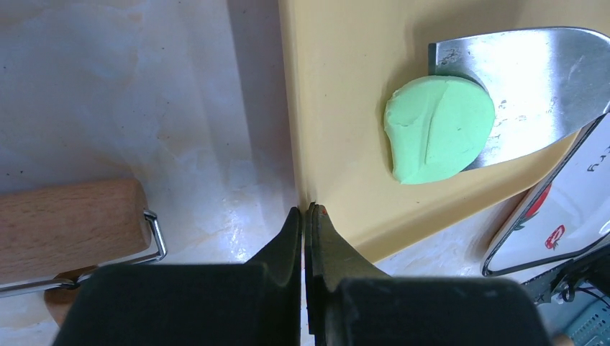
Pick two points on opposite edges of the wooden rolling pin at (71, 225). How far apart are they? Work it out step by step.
Physical size ≈ 3.0 cm
Opposite edges: (66, 185), (77, 272)
Size in the image = √((77 − 66)² + (272 − 185)²) = 88 px
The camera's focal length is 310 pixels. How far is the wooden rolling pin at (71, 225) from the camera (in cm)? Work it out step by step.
Depth = focal length × physical size ÷ size in the image = 310 × 3.0 ÷ 88 = 10.6 cm
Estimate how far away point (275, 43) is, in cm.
11.8
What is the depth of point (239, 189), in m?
0.151
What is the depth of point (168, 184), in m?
0.134
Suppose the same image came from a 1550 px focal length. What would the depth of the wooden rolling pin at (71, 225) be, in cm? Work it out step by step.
Depth = focal length × physical size ÷ size in the image = 1550 × 3.0 ÷ 88 = 52.8 cm
